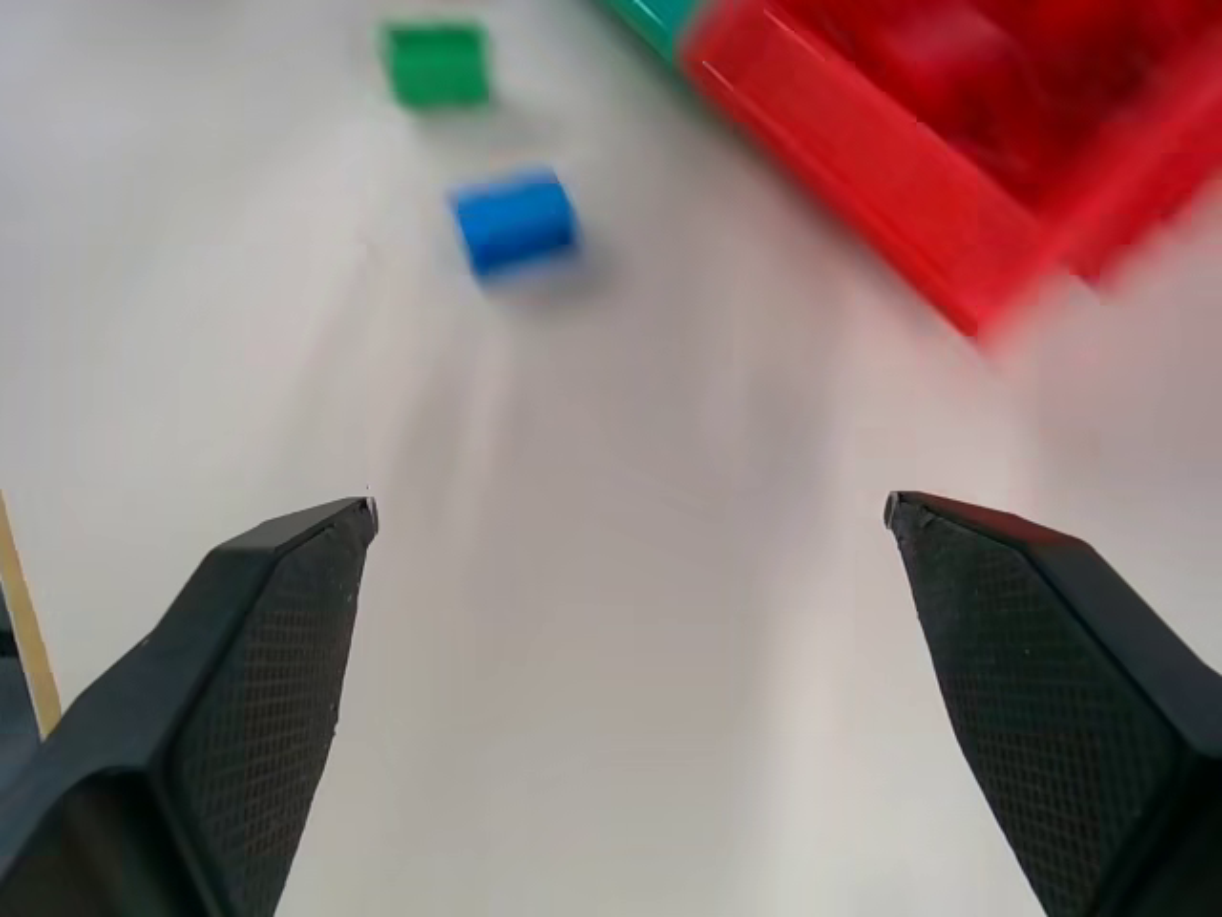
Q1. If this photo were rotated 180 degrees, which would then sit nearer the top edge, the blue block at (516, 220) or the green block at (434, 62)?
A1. the blue block

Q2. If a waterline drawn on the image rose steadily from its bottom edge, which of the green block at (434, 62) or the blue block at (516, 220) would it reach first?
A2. the blue block

